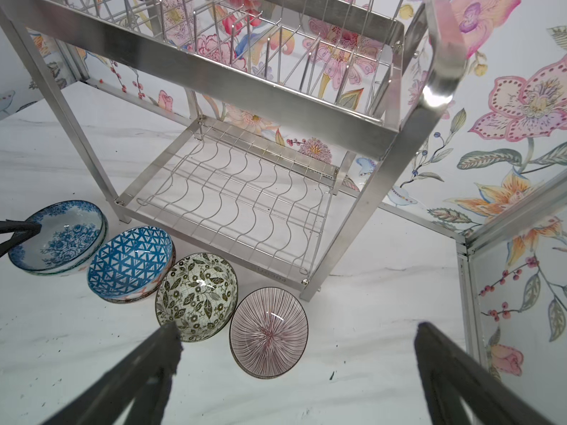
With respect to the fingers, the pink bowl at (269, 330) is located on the left.
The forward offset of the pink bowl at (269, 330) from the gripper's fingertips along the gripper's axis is 19 centimeters.
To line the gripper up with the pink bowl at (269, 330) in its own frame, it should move 4 centimeters to the left and 27 centimeters down.
